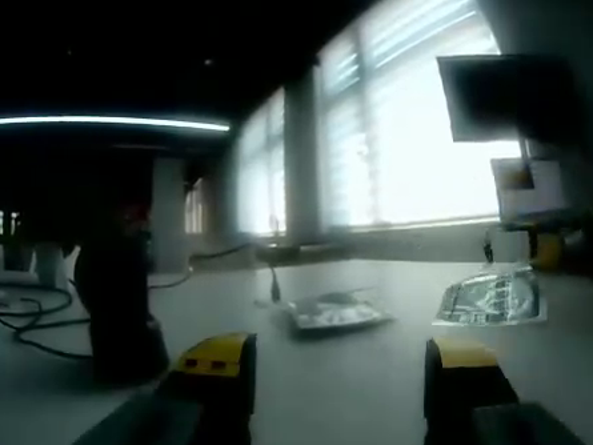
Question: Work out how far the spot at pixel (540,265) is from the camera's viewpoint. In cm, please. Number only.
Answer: 53.6

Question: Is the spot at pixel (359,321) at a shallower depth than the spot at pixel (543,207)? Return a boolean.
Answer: true

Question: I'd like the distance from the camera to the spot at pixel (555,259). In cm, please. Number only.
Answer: 50.7

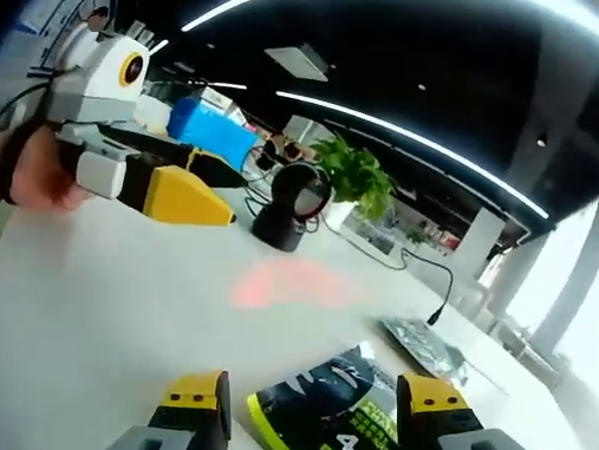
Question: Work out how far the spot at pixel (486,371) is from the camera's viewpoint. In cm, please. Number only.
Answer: 32.8

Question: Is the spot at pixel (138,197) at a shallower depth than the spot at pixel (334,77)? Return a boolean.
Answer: true

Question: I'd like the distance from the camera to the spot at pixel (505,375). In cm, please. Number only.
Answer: 35.9

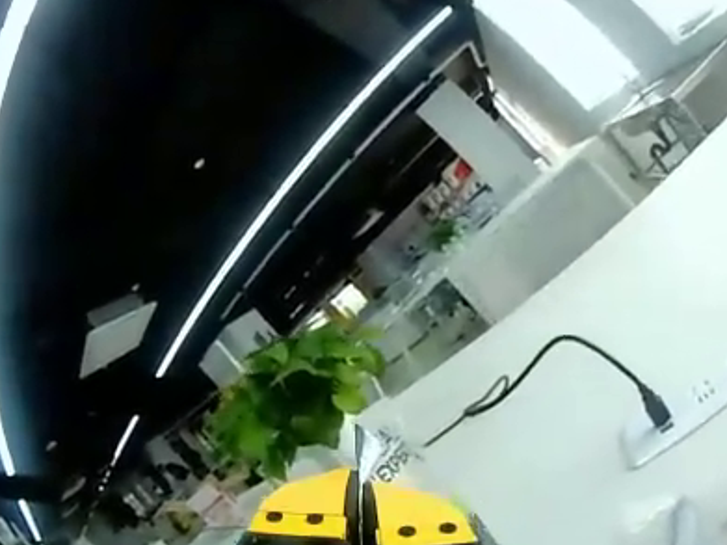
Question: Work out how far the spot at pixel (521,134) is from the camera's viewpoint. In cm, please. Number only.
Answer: 516.1

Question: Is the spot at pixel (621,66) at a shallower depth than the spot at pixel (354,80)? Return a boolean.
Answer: true

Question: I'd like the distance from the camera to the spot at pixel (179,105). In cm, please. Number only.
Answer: 218.8

